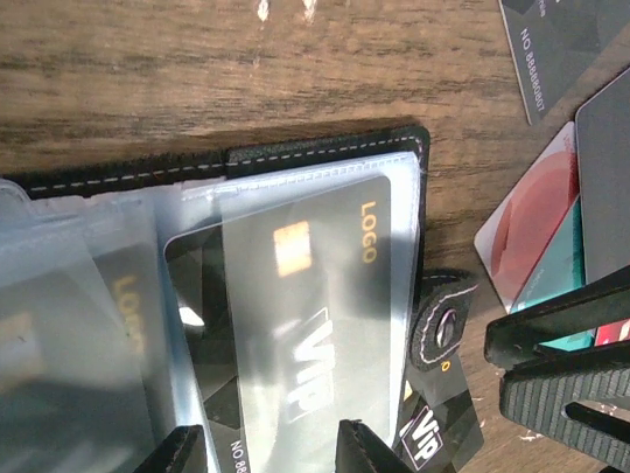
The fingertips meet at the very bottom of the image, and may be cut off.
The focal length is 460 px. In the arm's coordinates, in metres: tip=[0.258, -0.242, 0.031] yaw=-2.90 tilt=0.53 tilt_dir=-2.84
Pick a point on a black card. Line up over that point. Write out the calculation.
Black card: pixel (557, 35)
Spot straight below the gripper: (241, 413)
Offset right in the image ≈ 0.110 m
Offset up in the image ≈ 0.082 m
Image right, in the arm's axes = (cos(yaw), sin(yaw)) = (cos(-2.90), sin(-2.90)) = (-0.971, -0.239)
Image up, in the arm's axes = (-sin(yaw), cos(yaw)) = (0.239, -0.971)
Move = offset right × image right + offset up × image up = 0.110 × (-0.971, -0.239) + 0.082 × (0.239, -0.971) = (-0.087, -0.106) m
New position = tip + move = (0.258, -0.242) + (-0.087, -0.106) = (0.171, -0.348) m
Distance to move = √((-0.087)² + (-0.106)²) = 0.137 m
Already lined up (within 0.02 m)? 0.137 ≥ 0.02, so no
